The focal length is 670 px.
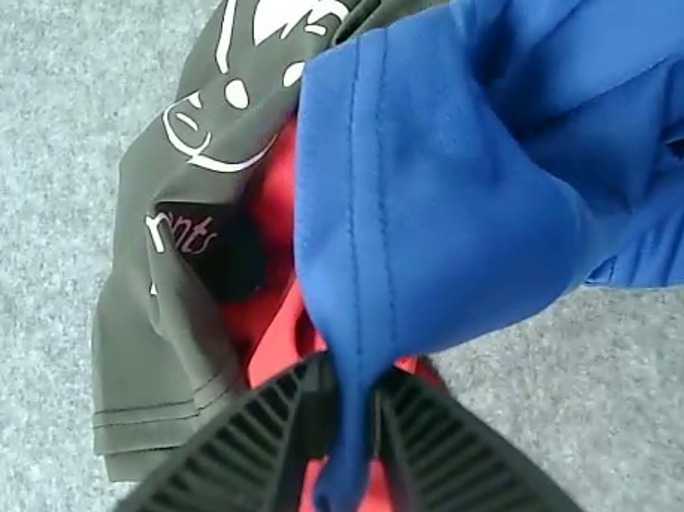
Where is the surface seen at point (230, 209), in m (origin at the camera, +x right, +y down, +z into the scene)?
(-0.044, -0.018, 0.271)

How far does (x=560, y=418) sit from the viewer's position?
0.249 meters

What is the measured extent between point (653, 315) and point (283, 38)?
0.173 m

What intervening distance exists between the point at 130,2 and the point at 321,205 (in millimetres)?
282

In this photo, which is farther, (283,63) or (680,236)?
(283,63)

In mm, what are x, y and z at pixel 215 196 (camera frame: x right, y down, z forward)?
(-46, -22, 251)

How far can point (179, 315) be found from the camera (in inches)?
9.42

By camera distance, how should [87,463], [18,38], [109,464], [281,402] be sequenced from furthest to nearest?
[18,38], [87,463], [109,464], [281,402]

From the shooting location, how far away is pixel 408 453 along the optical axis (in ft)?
0.337

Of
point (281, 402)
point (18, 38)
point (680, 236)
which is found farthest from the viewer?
point (18, 38)

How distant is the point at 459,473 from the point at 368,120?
2.51 inches

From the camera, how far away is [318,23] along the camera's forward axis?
0.246 meters

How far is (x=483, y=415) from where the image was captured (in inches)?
10.36

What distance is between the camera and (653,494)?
233 millimetres

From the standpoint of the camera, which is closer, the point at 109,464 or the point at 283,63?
the point at 283,63

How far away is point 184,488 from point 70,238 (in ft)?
0.996

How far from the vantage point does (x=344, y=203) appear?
4.78 inches

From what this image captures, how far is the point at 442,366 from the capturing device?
0.889 feet

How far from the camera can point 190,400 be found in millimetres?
277

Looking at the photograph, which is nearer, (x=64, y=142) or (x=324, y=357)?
(x=324, y=357)

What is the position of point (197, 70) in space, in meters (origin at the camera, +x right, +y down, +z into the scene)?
(-0.064, -0.082, 0.305)

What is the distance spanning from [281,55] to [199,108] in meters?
0.047

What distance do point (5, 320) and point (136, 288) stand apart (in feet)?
0.443
